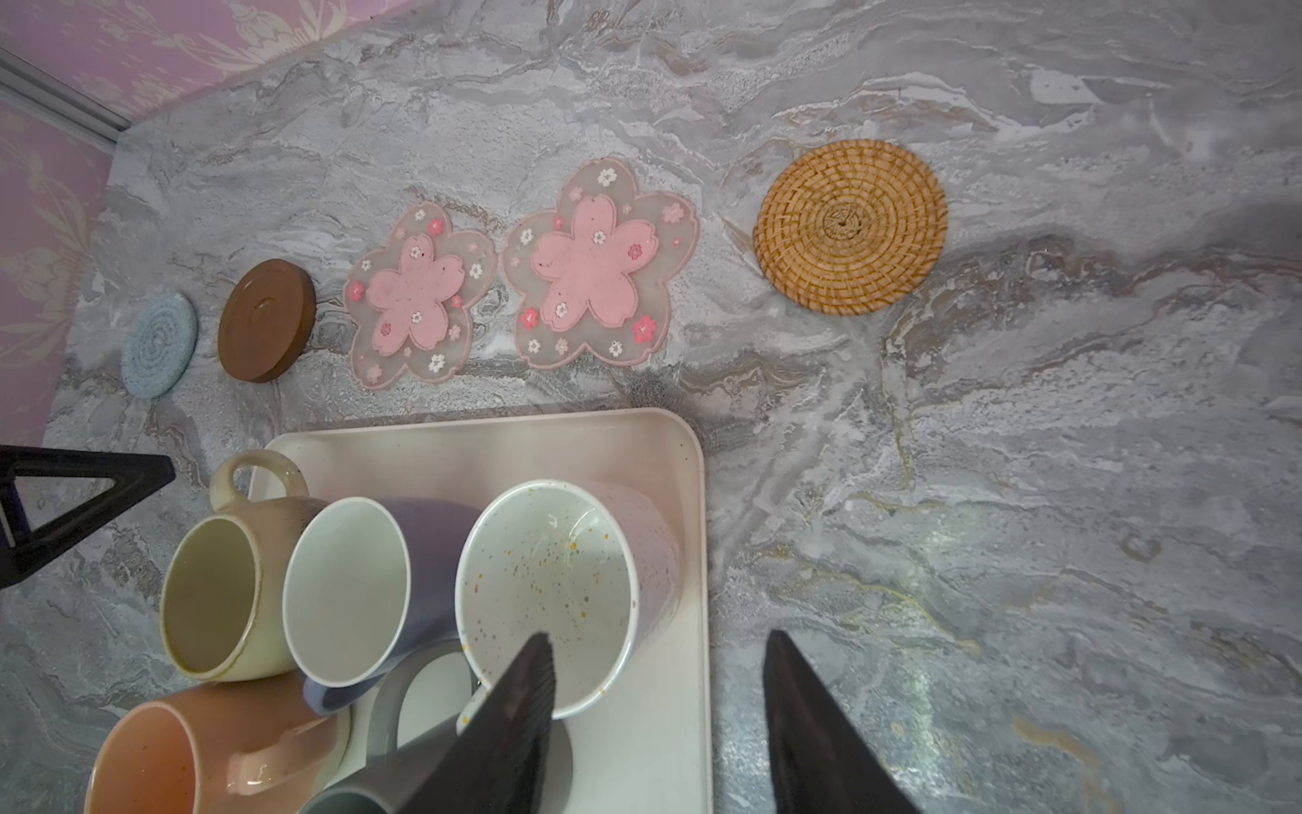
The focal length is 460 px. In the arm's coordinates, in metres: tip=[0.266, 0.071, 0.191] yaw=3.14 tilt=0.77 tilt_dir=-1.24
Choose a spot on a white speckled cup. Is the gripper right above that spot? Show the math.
White speckled cup: pixel (549, 564)
Spot straight below the gripper: (746, 570)
Offset right in the picture ~ -0.114 m
Offset up in the picture ~ 0.003 m
Picture right, in the arm's axes = (cos(yaw), sin(yaw)) = (cos(3.14), sin(3.14)) = (-1.000, 0.002)
Picture up, in the arm's axes = (-sin(yaw), cos(yaw)) = (-0.002, -1.000)
Move = offset right * picture right + offset up * picture up = -0.114 * (-1.000, 0.002) + 0.003 * (-0.002, -1.000) = (0.114, -0.003) m
Goal = tip + move = (0.266, 0.071) + (0.114, -0.003) = (0.380, 0.068) m
Length of the move = sqrt(0.114**2 + (-0.003)**2) = 0.114 m
Lined up (within 0.02 m)? 0.114 >= 0.02, so no
